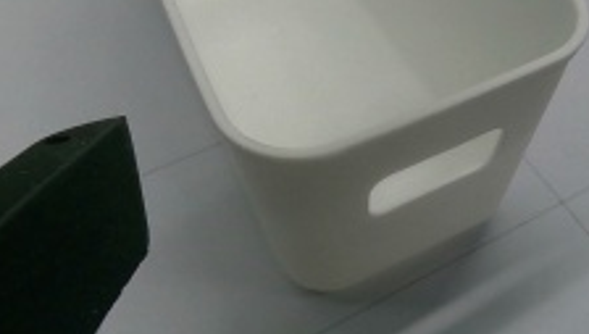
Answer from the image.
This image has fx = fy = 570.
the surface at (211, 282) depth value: 21.2 cm
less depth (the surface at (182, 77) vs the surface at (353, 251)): The surface at (353, 251)
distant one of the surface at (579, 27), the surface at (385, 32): The surface at (385, 32)
